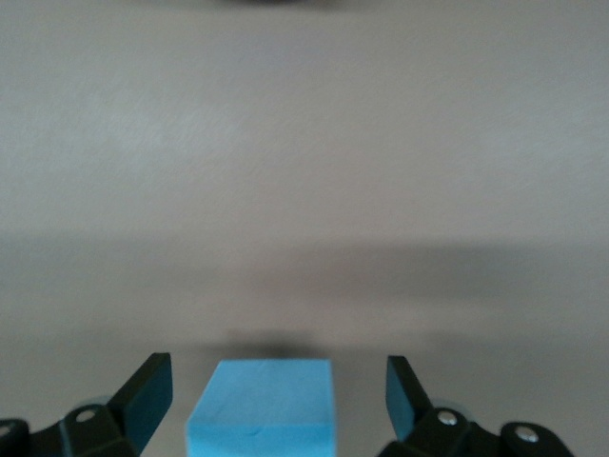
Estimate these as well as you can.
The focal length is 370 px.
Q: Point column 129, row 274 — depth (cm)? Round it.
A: About 20 cm.
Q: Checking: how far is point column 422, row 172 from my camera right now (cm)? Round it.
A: It's roughly 20 cm from the lens.
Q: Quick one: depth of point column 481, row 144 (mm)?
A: It's 194 mm away.
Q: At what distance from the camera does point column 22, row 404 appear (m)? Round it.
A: It's about 0.21 m away.
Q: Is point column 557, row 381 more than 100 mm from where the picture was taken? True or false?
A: True.
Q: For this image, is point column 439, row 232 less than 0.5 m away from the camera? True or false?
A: True.
